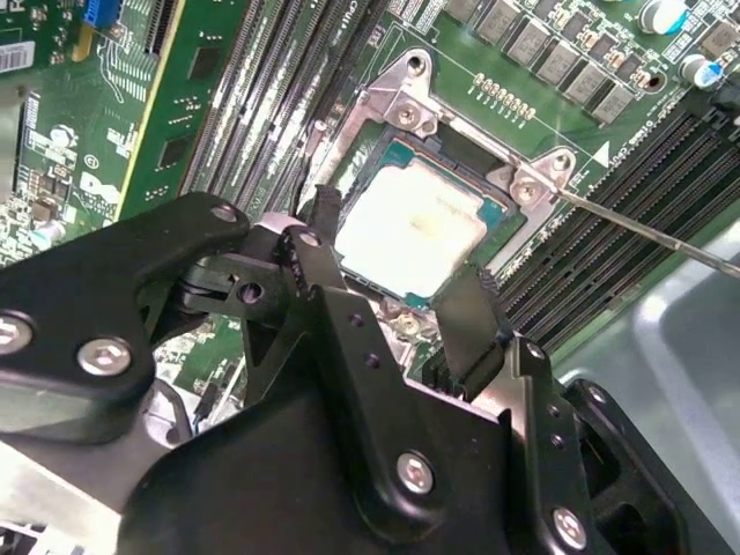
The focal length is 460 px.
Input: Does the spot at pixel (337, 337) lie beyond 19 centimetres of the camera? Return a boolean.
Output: false
